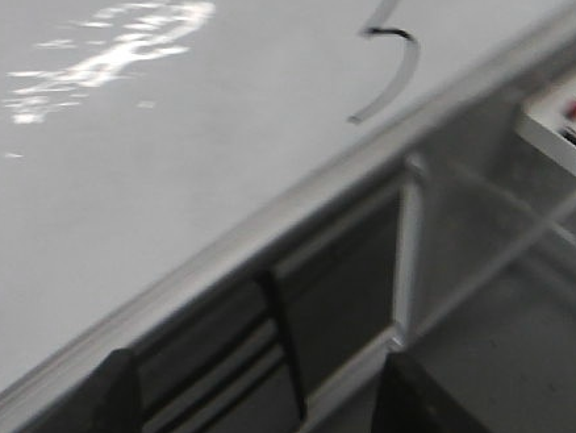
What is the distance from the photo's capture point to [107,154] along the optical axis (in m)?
0.282

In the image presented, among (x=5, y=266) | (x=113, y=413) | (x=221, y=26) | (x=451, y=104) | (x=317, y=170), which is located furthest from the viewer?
(x=451, y=104)

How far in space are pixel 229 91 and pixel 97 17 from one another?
0.066 meters

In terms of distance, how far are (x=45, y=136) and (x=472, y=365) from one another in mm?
987

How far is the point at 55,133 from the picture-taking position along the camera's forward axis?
271 millimetres

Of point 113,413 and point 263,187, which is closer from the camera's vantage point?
point 113,413

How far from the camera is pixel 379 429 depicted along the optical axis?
0.112 metres

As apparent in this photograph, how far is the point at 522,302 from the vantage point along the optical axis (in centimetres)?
118.6

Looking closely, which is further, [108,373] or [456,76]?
[456,76]

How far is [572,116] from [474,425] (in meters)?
0.496

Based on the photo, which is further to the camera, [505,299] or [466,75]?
[505,299]

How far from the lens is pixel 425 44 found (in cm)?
35.0

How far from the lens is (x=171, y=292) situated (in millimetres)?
302

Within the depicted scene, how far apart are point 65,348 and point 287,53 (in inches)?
6.74

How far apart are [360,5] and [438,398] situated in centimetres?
26.7

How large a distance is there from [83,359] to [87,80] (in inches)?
4.82

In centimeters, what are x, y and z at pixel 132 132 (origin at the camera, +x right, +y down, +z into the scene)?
(-6.9, -3.7, 28.5)

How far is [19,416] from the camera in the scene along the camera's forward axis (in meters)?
0.275

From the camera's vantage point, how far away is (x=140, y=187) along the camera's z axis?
290 millimetres

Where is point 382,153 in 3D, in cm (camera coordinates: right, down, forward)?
(4.9, -3.3, 34.3)

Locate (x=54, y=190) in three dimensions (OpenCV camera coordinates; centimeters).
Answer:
(-10.0, -1.1, 27.3)

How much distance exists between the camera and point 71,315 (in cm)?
28.3

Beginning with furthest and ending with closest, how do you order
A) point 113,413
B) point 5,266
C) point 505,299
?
point 505,299
point 5,266
point 113,413
